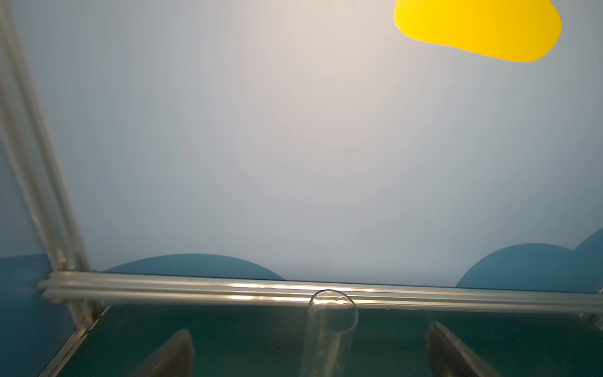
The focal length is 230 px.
What's the straight distance from the surface at (416, 266) over to the surface at (61, 79)? No need to be exact. Reply in plain English.

I'd say 64 centimeters.

What's the straight distance from the surface at (435, 32) over to the surface at (183, 173)? No need to be exact. Reply in plain English.

I'd say 41 centimeters.

What's the straight distance from the surface at (112, 101) over to the surface at (270, 200)? No need to be exact. Reply in plain English.

I'd say 25 centimeters.

The surface at (270, 200) is how far from the camera? No need to be exact. Reply in plain English.

39 centimeters or so.

camera to the surface at (112, 101) distance pls
No need to be exact. Reply in plain English.

The surface at (112, 101) sits about 33 centimeters away.

What's the z-distance of the surface at (263, 192) from the camera? No need to be exact. Reply in plain English.

Looks like 39 centimeters.

Does the camera see the surface at (416, 266) at a greater distance than the surface at (435, 32)? Reply YES or NO.

YES.

